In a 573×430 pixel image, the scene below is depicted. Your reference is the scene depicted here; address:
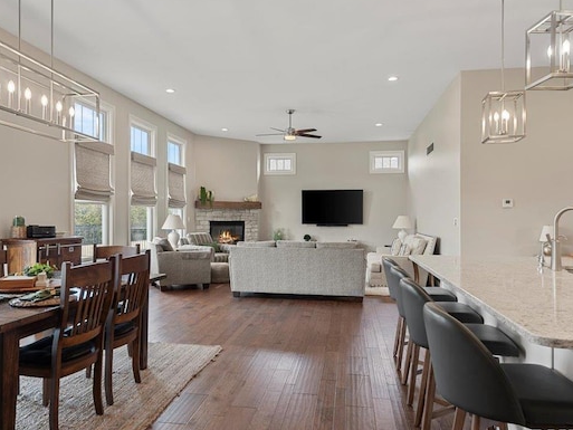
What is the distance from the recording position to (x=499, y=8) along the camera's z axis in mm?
4181

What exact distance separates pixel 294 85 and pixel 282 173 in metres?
5.12

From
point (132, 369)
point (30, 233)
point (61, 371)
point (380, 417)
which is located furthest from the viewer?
point (30, 233)

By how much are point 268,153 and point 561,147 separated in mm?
7213

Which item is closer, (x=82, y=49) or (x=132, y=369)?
(x=132, y=369)

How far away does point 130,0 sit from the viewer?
3.89 m

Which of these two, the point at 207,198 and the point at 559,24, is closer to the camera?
the point at 559,24

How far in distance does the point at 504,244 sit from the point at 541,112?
70.0 inches

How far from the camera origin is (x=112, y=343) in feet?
8.40

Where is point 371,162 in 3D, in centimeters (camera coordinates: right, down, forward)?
(221, -137, 1136)

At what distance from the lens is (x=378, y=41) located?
4.96 metres

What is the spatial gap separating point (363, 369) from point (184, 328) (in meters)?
2.04

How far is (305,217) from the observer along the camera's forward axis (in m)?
11.4

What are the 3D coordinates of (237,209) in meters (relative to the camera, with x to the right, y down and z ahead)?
(-1.26, -0.14, 10.84)

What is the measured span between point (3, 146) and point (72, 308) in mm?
3318

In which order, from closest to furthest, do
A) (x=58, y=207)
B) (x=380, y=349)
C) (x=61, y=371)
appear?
(x=61, y=371)
(x=380, y=349)
(x=58, y=207)

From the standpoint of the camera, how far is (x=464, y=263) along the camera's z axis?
3.06m

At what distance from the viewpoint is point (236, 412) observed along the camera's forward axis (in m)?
2.61

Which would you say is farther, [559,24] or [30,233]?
[30,233]

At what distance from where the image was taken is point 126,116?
7.14 metres

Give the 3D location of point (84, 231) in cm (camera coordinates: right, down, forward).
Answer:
(-298, 25, 615)

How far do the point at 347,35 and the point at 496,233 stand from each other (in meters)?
3.26

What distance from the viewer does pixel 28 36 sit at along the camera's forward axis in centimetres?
471
